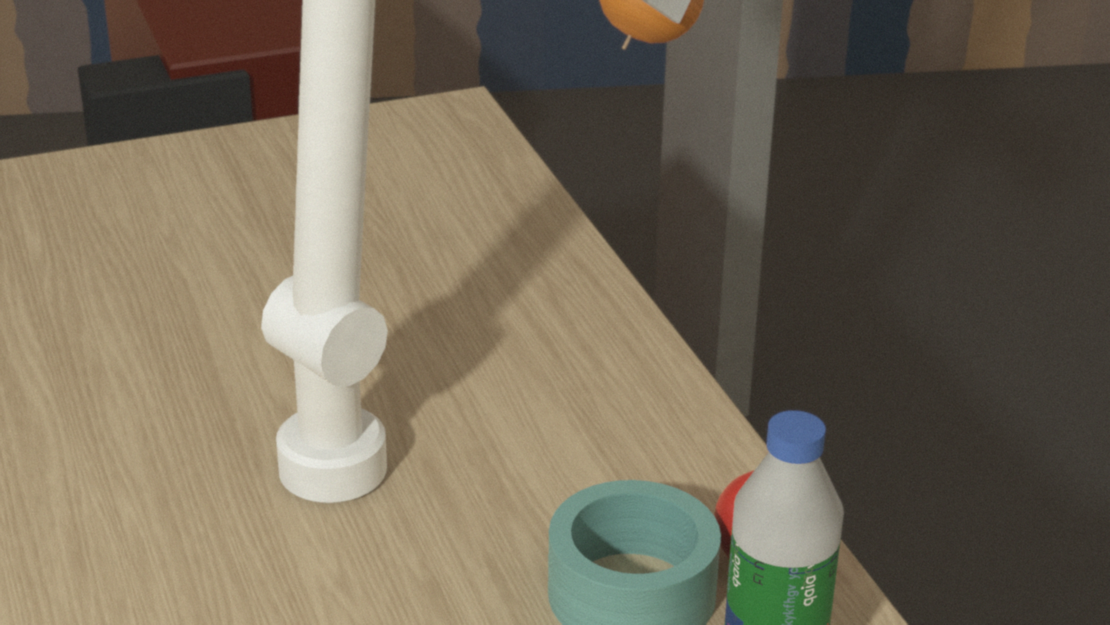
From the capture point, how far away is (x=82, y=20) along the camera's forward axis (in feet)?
11.23

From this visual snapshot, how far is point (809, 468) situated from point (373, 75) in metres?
2.64

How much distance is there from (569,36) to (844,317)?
0.91 meters

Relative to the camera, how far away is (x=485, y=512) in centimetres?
123.2

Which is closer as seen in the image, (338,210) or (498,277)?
(338,210)

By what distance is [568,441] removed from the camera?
1299 millimetres

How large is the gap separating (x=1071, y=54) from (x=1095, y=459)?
131.0cm

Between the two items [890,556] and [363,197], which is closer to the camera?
[363,197]

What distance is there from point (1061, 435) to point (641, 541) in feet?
5.41

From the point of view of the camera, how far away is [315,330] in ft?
3.84

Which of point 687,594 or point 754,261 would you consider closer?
point 687,594

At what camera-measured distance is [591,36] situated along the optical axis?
3.57 metres

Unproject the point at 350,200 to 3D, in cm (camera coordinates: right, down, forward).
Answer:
(-12.2, -6.7, 114.6)

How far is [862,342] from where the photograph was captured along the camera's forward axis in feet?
9.51

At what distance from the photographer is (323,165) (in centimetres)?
113.0

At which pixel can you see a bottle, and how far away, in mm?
[786,531], 1018 mm

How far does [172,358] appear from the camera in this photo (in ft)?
4.52

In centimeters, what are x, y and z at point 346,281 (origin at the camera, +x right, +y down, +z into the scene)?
(-12.8, -1.9, 117.1)
